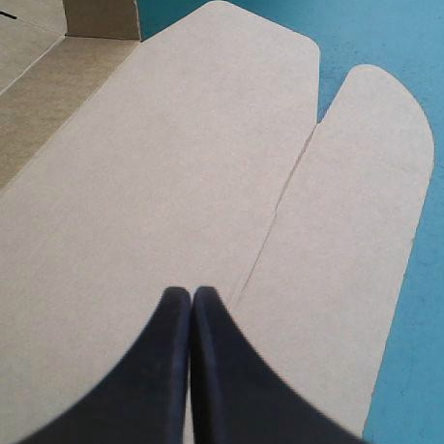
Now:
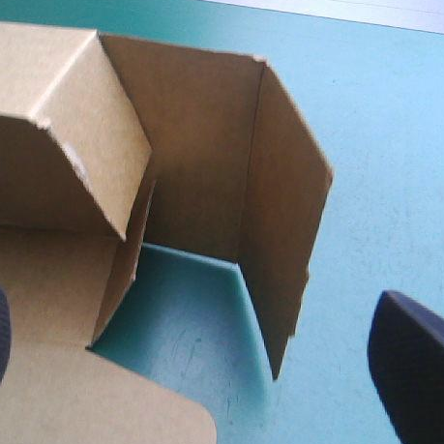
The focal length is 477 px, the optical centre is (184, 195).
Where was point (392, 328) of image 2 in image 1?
on the gripper
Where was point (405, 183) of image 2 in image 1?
out of view
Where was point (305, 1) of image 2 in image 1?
out of view
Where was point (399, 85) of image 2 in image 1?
out of view
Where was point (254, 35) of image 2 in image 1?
out of view
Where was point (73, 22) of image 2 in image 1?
out of view
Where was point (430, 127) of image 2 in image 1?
out of view
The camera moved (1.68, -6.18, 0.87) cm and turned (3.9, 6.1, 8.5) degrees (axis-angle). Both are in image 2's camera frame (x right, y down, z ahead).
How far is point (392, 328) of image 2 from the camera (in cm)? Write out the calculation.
Same point in image 1: it moves with the camera, so can't triangulate
Depth ≈ 11.0 cm
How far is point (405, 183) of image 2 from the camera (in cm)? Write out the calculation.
Same point in image 1: out of view, so can't triangulate
Depth ≈ 46.1 cm
